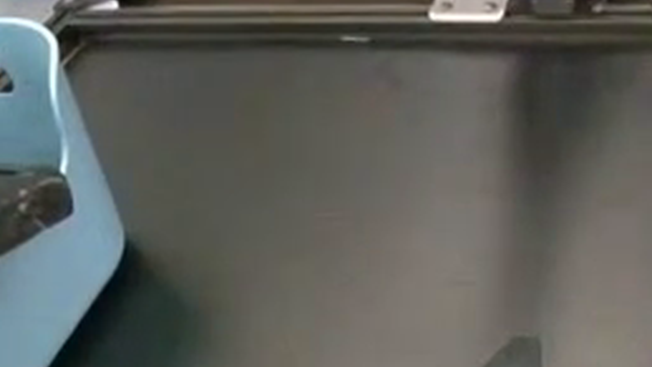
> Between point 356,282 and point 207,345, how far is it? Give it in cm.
about 8 cm
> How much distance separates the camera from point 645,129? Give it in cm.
about 44 cm
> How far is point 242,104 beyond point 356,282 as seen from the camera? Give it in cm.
about 14 cm
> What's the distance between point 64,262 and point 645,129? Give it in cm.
about 31 cm
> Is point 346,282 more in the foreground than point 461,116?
yes
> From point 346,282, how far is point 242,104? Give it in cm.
about 18 cm
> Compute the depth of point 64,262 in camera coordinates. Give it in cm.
about 41 cm
